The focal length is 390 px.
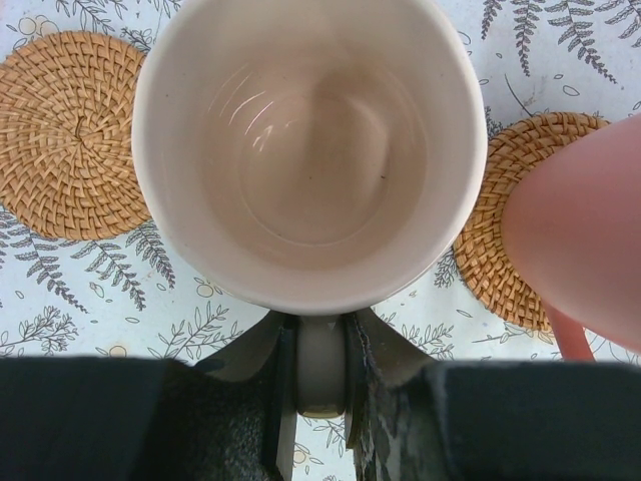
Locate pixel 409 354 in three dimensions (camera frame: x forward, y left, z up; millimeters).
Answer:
(81, -18, -22)

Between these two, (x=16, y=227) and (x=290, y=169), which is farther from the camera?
(x=16, y=227)

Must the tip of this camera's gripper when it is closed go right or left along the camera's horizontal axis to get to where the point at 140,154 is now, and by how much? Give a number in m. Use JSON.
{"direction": "left", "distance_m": 0.044}

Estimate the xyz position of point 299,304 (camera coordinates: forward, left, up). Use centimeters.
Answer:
(10.0, 0.6, -1.5)

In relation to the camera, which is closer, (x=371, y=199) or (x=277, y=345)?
(x=277, y=345)

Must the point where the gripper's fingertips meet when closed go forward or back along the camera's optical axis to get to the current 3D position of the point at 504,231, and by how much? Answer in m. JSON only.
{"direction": "forward", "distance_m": 0.030}

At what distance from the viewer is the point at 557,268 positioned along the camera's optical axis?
0.425 ft

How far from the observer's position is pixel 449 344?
0.653 feet

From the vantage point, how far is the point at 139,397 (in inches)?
1.24

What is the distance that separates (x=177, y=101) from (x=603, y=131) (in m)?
0.13

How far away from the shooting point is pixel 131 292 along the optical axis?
19.5 cm

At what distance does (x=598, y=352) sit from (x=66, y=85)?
11.55 inches

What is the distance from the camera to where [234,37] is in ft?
0.35

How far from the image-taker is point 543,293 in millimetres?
160

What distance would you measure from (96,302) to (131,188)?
6.1cm

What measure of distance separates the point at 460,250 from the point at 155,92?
5.82 inches

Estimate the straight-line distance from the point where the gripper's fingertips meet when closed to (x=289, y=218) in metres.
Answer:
0.03

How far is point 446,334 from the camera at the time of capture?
199 millimetres

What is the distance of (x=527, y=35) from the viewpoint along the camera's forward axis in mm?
187

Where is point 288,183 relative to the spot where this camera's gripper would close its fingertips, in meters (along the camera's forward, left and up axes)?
(0.008, 0.013, 0.043)

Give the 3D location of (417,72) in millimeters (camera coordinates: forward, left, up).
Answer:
(110, -26, 49)

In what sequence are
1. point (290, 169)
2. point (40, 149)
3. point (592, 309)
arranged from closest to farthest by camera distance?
point (592, 309), point (290, 169), point (40, 149)

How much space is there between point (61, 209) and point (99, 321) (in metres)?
0.06

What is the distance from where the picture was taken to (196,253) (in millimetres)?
98

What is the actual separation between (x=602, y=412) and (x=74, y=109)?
0.718ft

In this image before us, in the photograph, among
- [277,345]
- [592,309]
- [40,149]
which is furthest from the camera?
[40,149]

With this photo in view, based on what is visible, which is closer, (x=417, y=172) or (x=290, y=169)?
(x=417, y=172)
